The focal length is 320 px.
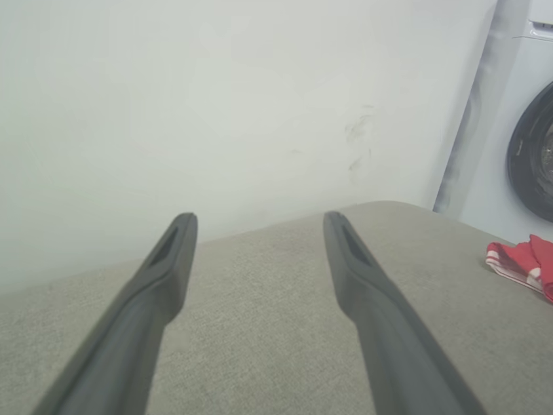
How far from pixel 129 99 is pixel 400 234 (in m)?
0.441

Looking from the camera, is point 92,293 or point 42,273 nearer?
point 92,293

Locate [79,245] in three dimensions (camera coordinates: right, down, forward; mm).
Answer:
(-290, 56, 469)

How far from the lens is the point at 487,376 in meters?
0.255

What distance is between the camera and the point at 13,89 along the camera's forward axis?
1.187 feet

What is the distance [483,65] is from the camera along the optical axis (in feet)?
2.922

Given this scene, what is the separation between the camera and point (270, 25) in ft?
1.749

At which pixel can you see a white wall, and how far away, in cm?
[116,105], 43.5 cm

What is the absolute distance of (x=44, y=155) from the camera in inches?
15.88

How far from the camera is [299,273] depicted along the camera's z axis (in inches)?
14.38

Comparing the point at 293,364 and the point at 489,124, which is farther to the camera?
the point at 489,124

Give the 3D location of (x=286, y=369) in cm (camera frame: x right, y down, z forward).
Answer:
(0.8, 12.1, 24.3)

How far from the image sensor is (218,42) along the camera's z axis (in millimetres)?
491

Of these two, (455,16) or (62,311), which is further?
(455,16)

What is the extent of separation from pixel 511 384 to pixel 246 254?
11.12 inches

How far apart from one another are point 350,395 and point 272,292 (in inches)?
4.85

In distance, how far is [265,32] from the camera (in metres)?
0.532

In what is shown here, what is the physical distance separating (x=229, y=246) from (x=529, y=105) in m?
0.884
